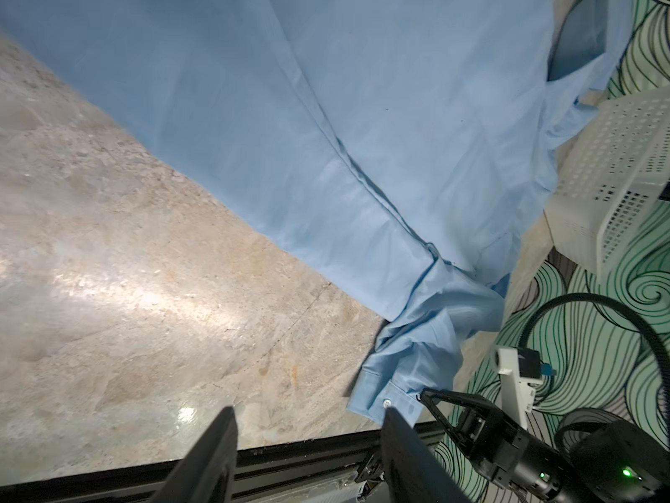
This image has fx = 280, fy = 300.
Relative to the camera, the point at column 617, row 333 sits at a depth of 70 cm.
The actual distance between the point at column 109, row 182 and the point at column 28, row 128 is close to 4 cm.
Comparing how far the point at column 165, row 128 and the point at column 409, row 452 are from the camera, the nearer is the point at column 409, row 452.
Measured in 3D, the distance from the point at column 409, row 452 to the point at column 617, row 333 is 89 cm.
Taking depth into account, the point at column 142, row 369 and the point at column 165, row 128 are 16 cm apart.
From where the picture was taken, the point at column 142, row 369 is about 19 cm away.
